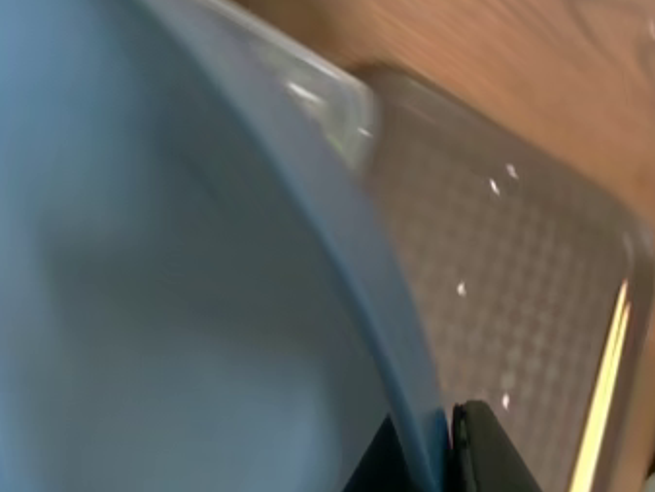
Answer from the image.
- How far does the camera sit from the spot at pixel [107, 422]? Tell me briefly.
- It's about 13.8 centimetres away.
- How much farther than the spot at pixel [105, 389] is the spot at pixel [442, 257] from the camera? Tell me briefly.
- Around 28.8 centimetres deeper.
- Between the spot at pixel [241, 201] and the spot at pixel [304, 337], what's the distance? Tell me briefly.
- Estimated: 2.7 centimetres.
- Range to the spot at pixel [189, 481]? Tell me briefly.
- 13.5 centimetres, roughly.
